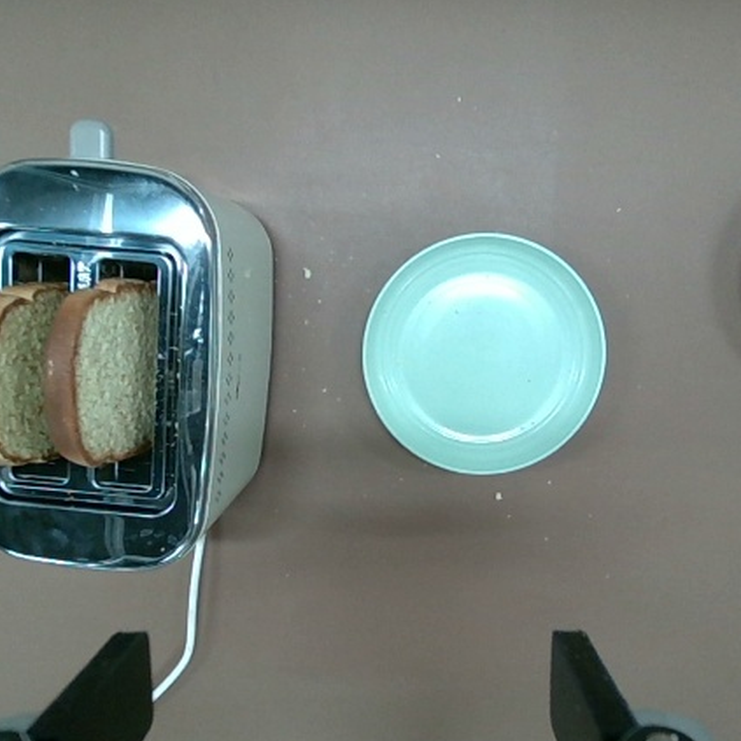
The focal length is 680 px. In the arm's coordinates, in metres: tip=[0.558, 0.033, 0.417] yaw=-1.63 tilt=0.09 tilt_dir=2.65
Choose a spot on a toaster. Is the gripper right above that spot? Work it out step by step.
Toaster: pixel (81, 219)
Going straight down, the gripper lands at: (402, 379)
Offset right in the picture ≈ -0.178 m
Offset up in the picture ≈ 0.123 m
Picture right, in the arm's axes = (cos(yaw), sin(yaw)) = (cos(-1.63), sin(-1.63)) = (-0.059, -0.998)
Picture up, in the arm's axes = (-sin(yaw), cos(yaw)) = (0.998, -0.059)
Move = offset right × picture right + offset up × picture up = -0.178 × (-0.059, -0.998) + 0.123 × (0.998, -0.059) = (0.133, 0.170) m
New position = tip + move = (0.558, 0.033) + (0.133, 0.170) = (0.691, 0.203) m
Distance to move = √(0.133² + 0.170²) = 0.216 m
Lined up (within 0.02 m)? 0.216 ≥ 0.02, so no
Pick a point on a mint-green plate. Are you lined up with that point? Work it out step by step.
Mint-green plate: pixel (486, 330)
Going straight down, the gripper lands at: (402, 379)
Offset right in the picture ≈ 0.071 m
Offset up in the picture ≈ 0.040 m
Picture right, in the arm's axes = (cos(yaw), sin(yaw)) = (cos(-1.63), sin(-1.63)) = (-0.059, -0.998)
Picture up, in the arm's axes = (-sin(yaw), cos(yaw)) = (0.998, -0.059)
Move = offset right × picture right + offset up × picture up = 0.071 × (-0.059, -0.998) + 0.040 × (0.998, -0.059) = (0.036, -0.073) m
New position = tip + move = (0.558, 0.033) + (0.036, -0.073) = (0.594, -0.040) m
Distance to move = √(0.036² + (-0.073)²) = 0.081 m
Lined up (within 0.02 m)? 0.081 ≥ 0.02, so no
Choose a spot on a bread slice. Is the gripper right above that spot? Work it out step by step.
Bread slice: pixel (100, 354)
Going straight down, the gripper lands at: (402, 379)
Offset right in the picture ≈ -0.161 m
Offset up in the picture ≈ 0.048 m
Picture right, in the arm's axes = (cos(yaw), sin(yaw)) = (cos(-1.63), sin(-1.63)) = (-0.059, -0.998)
Picture up, in the arm's axes = (-sin(yaw), cos(yaw)) = (0.998, -0.059)
Move = offset right × picture right + offset up × picture up = -0.161 × (-0.059, -0.998) + 0.048 × (0.998, -0.059) = (0.057, 0.158) m
New position = tip + move = (0.558, 0.033) + (0.057, 0.158) = (0.615, 0.191) m
Distance to move = √(0.057² + 0.158²) = 0.168 m
Lined up (within 0.02 m)? 0.168 ≥ 0.02, so no
